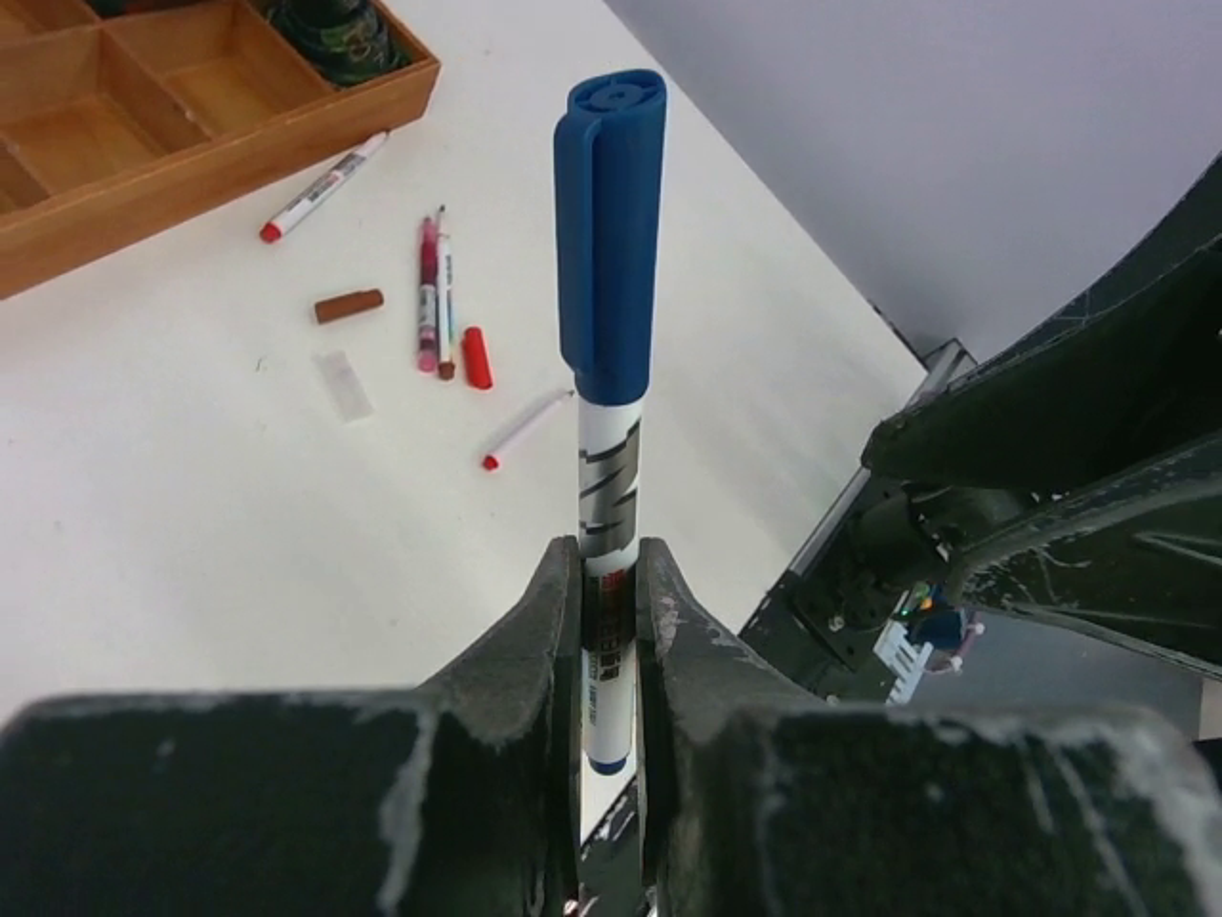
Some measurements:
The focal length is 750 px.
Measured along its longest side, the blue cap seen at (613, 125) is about 41 millimeters.
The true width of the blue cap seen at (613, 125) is 12 millimeters.
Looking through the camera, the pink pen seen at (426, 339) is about 455 millimeters away.
